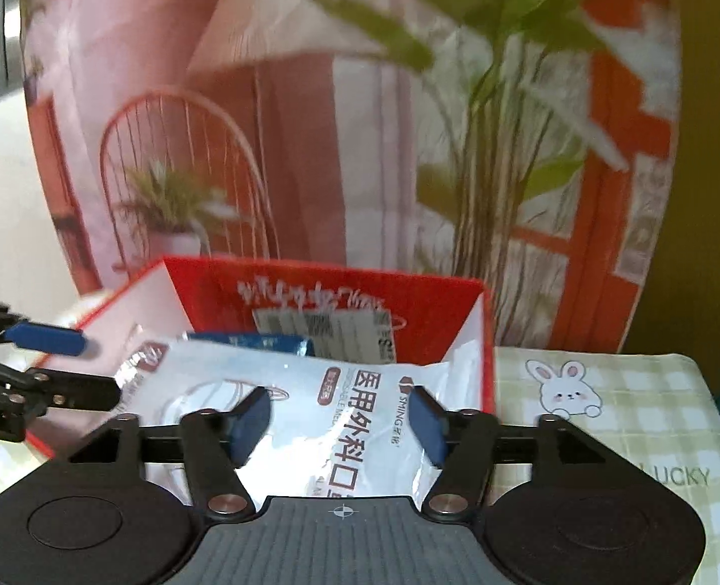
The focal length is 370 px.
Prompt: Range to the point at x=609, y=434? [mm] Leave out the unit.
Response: 274

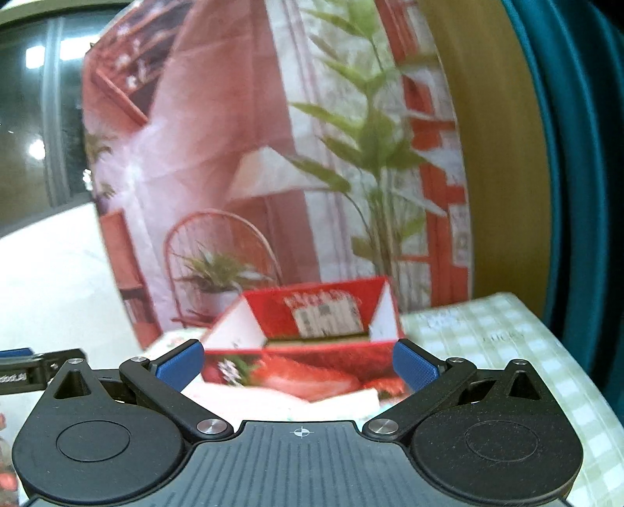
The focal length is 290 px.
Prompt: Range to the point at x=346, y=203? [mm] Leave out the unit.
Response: 671

